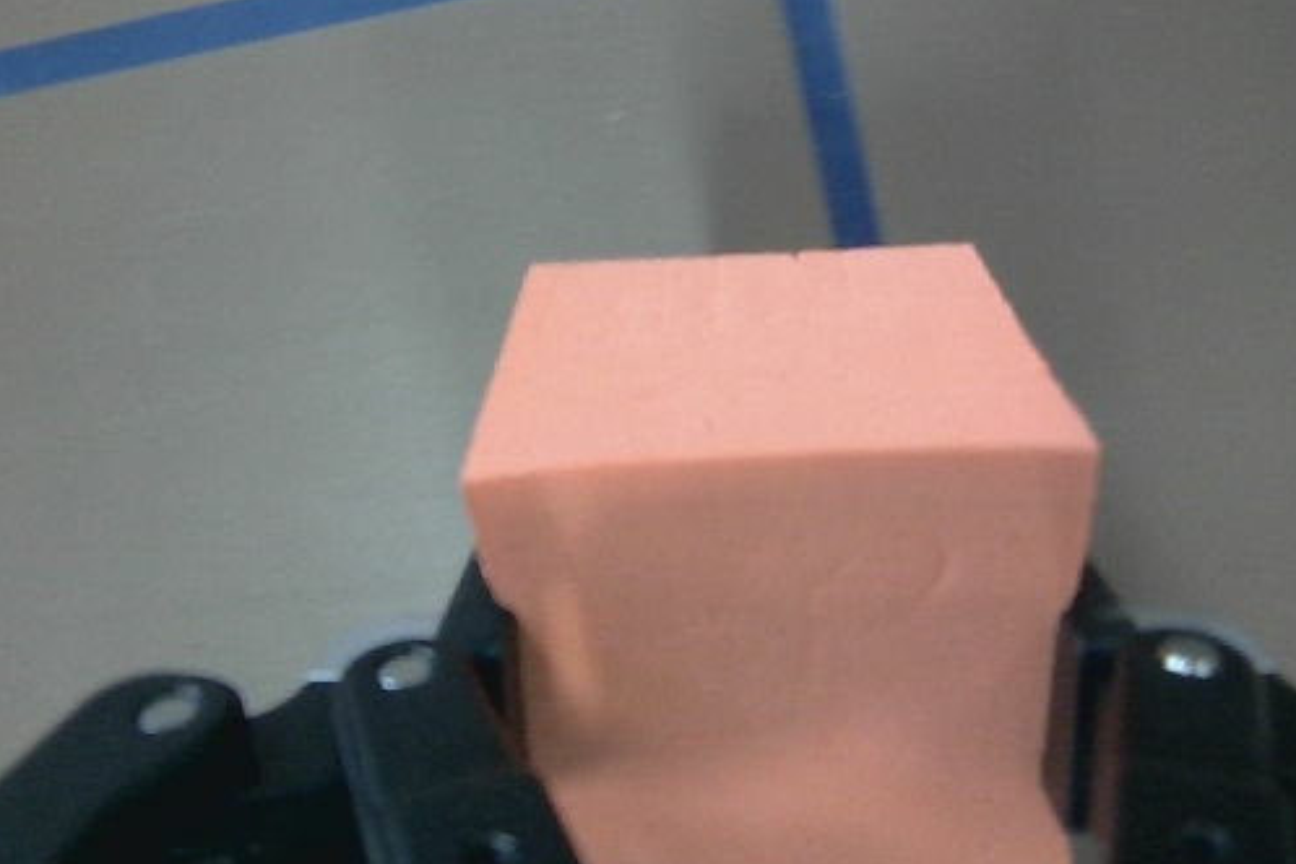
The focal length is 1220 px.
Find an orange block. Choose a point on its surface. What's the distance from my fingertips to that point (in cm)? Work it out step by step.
Where the fingertips would meet: pixel (769, 556), depth: about 15.9 cm
Orange block: pixel (779, 493), depth: about 12.0 cm
Forward = object depth - fingertip depth = 12.0 - 15.9 = -3.9 cm
Right of the fingertips: about -0.2 cm
Down from the fingertips: about -1.6 cm
Distance = sqrt(forward^2 + right^2 + down^2) = sqrt((-3.9)^2 + (-0.2)^2 + (-1.6)^2) = 4.2 cm
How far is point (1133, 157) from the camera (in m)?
0.242
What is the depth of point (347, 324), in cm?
26.7
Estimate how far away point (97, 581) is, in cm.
28.3
